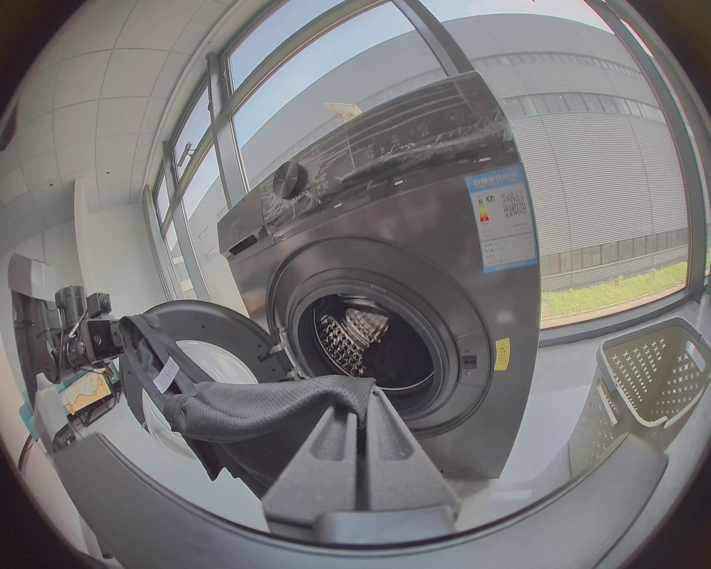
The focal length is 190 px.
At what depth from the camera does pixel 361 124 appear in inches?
7.91

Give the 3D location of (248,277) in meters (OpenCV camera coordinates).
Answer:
(-0.244, -0.014, 0.402)

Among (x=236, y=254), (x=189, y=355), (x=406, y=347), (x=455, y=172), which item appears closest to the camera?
(x=455, y=172)

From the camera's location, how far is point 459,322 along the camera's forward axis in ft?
0.77

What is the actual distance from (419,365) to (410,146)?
17.05 inches

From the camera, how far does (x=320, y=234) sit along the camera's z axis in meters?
0.28

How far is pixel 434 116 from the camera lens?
0.16 metres

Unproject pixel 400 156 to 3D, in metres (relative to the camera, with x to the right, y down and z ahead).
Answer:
(0.049, -0.142, 0.188)

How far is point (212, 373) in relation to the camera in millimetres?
311

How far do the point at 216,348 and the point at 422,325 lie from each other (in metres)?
0.41

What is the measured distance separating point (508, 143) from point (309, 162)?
25.4cm

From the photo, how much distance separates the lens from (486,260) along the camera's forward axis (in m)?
0.19

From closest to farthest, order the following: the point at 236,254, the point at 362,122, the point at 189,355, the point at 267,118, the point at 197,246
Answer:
the point at 362,122 < the point at 189,355 < the point at 236,254 < the point at 267,118 < the point at 197,246

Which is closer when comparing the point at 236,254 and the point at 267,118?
the point at 236,254

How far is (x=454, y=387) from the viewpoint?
0.27 meters

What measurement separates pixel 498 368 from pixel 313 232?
1.114 feet

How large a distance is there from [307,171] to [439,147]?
17.9cm

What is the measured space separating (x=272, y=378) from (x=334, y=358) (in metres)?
0.17

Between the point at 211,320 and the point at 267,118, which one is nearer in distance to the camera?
the point at 211,320

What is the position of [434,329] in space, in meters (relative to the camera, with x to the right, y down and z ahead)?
(0.110, 0.064, 0.256)

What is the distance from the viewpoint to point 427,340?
0.865 feet

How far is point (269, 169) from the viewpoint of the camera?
108.9cm

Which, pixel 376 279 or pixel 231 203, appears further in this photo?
pixel 231 203
